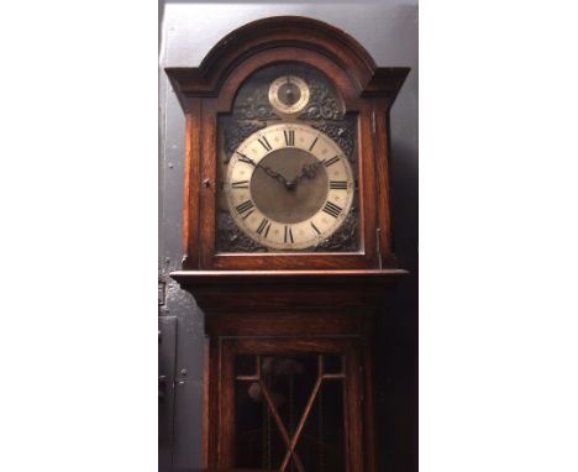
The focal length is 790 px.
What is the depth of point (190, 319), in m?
1.758
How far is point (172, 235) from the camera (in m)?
1.772
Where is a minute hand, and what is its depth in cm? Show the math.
Position in the image: (264, 169)
Opposite edges: (237, 153), (289, 184)
Apparent size = sqrt((289 - 237)^2 + (184 - 153)^2) = 61 px
Real size ≈ 11.3 cm
Distance = focal length * real size / apparent size = 790 * 11.3 / 61 = 146.3 cm
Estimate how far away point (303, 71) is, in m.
1.495
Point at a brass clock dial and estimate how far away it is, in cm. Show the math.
Position in the image: (289, 187)
Opposite edges: (225, 183), (353, 190)
Apparent size = sqrt((353 - 225)^2 + (190 - 183)^2) = 128 px
Real size ≈ 24.0 cm
Distance = focal length * real size / apparent size = 790 * 24.0 / 128 = 148.1 cm
